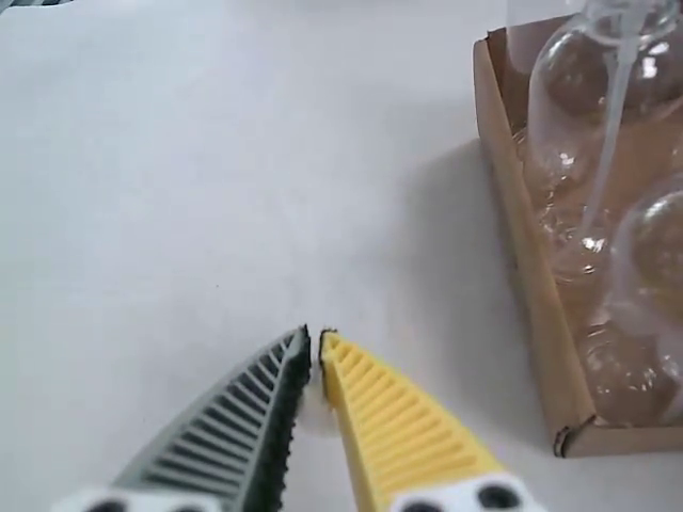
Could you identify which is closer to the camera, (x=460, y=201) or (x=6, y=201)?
(x=460, y=201)

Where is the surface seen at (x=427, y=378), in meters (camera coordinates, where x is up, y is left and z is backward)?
(-0.045, -0.031, -0.178)

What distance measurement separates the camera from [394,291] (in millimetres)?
200

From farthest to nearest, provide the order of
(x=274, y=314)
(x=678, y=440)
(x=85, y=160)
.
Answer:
(x=85, y=160), (x=274, y=314), (x=678, y=440)

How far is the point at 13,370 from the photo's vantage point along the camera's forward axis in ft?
0.78

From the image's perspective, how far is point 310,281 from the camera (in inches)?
8.43

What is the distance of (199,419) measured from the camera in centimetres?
9.7

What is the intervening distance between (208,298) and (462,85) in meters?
0.17

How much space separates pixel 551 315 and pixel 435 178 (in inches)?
3.91

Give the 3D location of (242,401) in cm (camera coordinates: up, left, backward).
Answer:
(-3.1, 2.2, -10.4)

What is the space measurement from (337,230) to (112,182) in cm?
15.5

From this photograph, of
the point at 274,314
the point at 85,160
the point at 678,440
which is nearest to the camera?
the point at 678,440

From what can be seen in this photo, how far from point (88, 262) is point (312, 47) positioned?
18.4cm

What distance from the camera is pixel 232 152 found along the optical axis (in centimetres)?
27.3

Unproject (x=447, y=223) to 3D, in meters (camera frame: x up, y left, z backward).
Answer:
(0.015, -0.045, -0.210)

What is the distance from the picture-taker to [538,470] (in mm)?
154

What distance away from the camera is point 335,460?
17.3cm

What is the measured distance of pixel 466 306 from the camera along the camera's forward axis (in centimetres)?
18.8

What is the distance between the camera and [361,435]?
97 mm

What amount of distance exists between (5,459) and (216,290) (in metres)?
0.12

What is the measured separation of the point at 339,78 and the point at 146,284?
157mm

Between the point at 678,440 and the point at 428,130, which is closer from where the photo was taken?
the point at 678,440

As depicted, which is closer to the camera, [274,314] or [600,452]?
[600,452]
